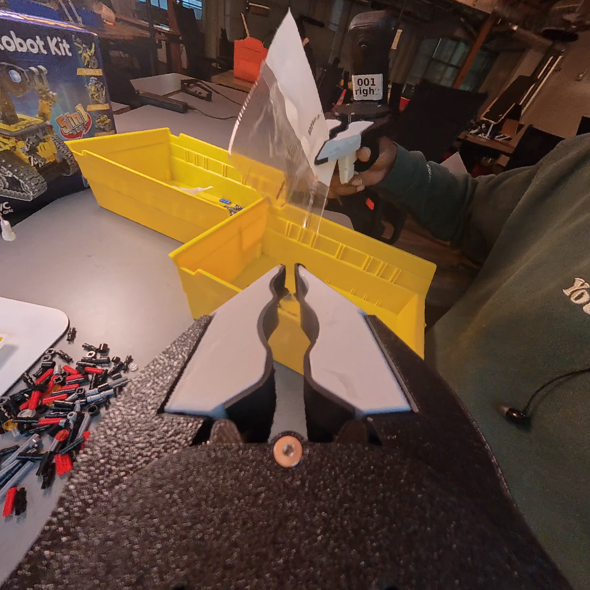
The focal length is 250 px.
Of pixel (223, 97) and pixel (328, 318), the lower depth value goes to pixel (328, 318).
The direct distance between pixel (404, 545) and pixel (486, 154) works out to 4244 mm.
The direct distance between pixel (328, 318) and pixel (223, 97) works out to 1430 mm.
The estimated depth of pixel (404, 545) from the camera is 40 mm.
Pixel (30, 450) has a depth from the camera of 195 mm.
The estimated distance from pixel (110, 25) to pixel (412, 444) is 4615 mm.
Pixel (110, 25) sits 2788 mm from the camera.
